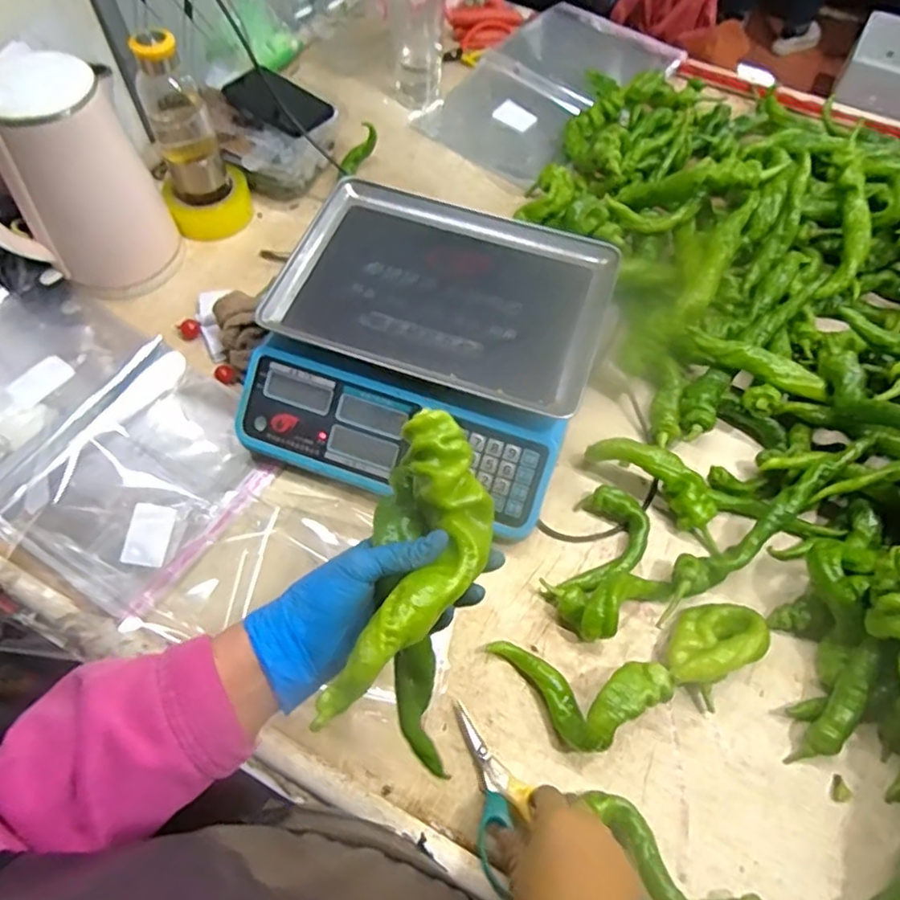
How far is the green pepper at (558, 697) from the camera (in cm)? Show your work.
Edge pixels: (485, 651), (671, 677)
Real size ≈ 16.3 cm
Size in pixels = sqrt((671 - 485)^2 + (677 - 651)^2) = 188 px
Focal length ≈ 620 px
Depth = focal length * real size / size in pixels = 620 * 16.3 / 188 = 53.8 cm
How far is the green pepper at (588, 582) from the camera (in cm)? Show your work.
Edge pixels: (621, 490), (571, 631)
Real size ≈ 14.6 cm
Size in pixels = sqrt((621 - 571)^2 + (631 - 490)^2) = 150 px
Depth = focal length * real size / size in pixels = 620 * 14.6 / 150 = 60.3 cm
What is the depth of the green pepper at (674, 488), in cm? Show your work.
Edge pixels: (585, 451), (718, 550)
Real size ≈ 17.1 cm
Size in pixels = sqrt((718 - 585)^2 + (550 - 451)^2) = 166 px
Depth = focal length * real size / size in pixels = 620 * 17.1 / 166 = 63.9 cm
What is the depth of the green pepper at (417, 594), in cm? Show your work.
Edge pixels: (421, 409), (319, 730)
Real size ≈ 21.0 cm
Size in pixels = sqrt((421 - 319)^2 + (730 - 409)^2) = 337 px
Depth = focal length * real size / size in pixels = 620 * 21.0 / 337 = 38.6 cm
